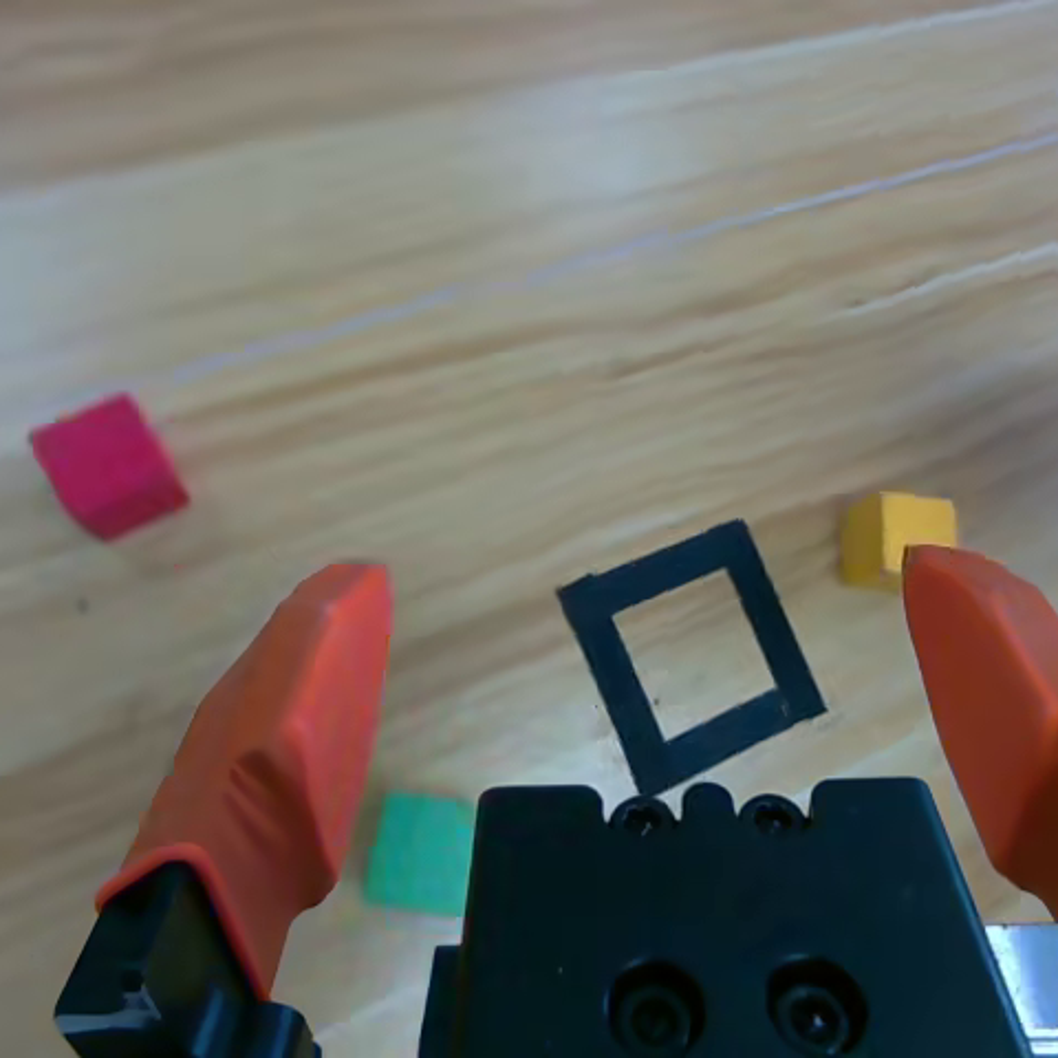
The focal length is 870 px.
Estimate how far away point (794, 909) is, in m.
0.069
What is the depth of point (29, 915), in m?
0.328
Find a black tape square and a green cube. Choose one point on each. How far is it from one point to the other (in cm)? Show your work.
Black tape square: at (664, 761), depth ≈ 39.6 cm
Green cube: at (417, 865), depth ≈ 32.5 cm
Offset in the image plane ≈ 10.0 cm
Depth offset = 39.6 − 32.5 = 7.1 cm
Distance = √(offset in the image plane² + depth offset²) = √(10.0² + 7.1²) = 12.3 cm
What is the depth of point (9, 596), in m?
0.354
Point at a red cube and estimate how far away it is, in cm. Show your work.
Pixel: (104, 461)
Opposite edges: (80, 412), (136, 525)
Size in pixels = √((136 − 80)² + (525 − 412)²) = 126 px
True size ≈ 5.0 cm
Depth = focal length × true size / size in pixels = 870 × 5.0 / 126 = 34.5 cm
